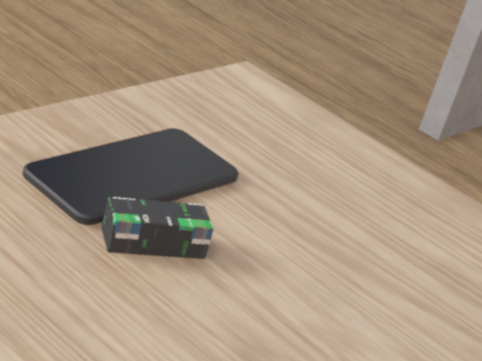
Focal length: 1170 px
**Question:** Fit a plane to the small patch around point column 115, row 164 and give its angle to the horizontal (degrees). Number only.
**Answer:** 0

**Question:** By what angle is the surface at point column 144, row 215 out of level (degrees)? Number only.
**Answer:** 0

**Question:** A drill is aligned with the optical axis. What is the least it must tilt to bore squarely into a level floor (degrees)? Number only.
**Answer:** 61

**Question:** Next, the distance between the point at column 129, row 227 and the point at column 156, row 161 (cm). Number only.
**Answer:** 12.2

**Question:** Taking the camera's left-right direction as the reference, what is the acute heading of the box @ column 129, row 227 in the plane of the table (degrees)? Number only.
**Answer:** 15

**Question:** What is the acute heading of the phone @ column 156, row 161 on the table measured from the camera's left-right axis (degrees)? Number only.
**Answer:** 46

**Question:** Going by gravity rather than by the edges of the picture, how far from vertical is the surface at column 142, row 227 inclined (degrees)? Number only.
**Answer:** 1

